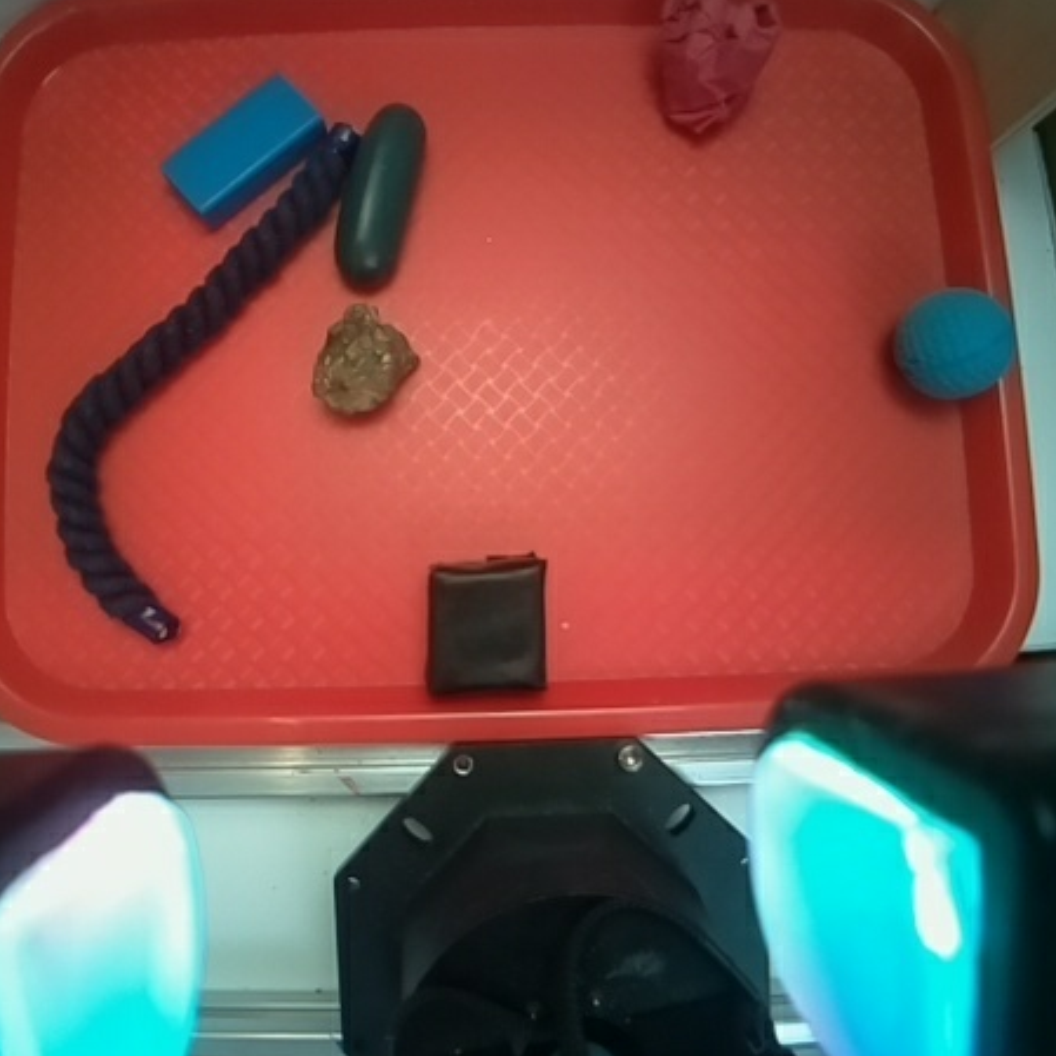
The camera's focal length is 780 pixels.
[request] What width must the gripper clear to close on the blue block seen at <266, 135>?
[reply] 3.2 cm.
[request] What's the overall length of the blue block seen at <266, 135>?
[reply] 6.0 cm.
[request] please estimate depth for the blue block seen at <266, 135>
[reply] 29.3 cm.
